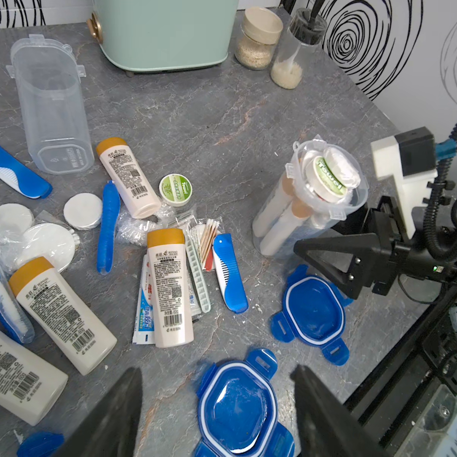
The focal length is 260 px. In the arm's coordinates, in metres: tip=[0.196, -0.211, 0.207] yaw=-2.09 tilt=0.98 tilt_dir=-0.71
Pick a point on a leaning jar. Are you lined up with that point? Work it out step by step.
Leaning jar: at (267, 221)
Going straight down, the gripper lands at: (165, 375)
Gap right in the image ≈ 0.107 m
Gap up in the image ≈ 0.156 m
Image right, in the arm's axes = (cos(yaw), sin(yaw)) = (cos(-2.09), sin(-2.09)) = (-0.496, -0.868)
Image up, in the arm's axes = (-sin(yaw), cos(yaw)) = (0.868, -0.496)
Move = gap right * image right + gap up * image up = 0.107 * (-0.496, -0.868) + 0.156 * (0.868, -0.496) = (0.082, -0.170) m
Target = tip + move = (0.196, -0.211) + (0.082, -0.170) = (0.278, -0.381) m
Length of the move = sqrt(0.082^2 + (-0.170)^2) = 0.189 m
Lined up (within 0.02 m)? 0.189 >= 0.02, so no
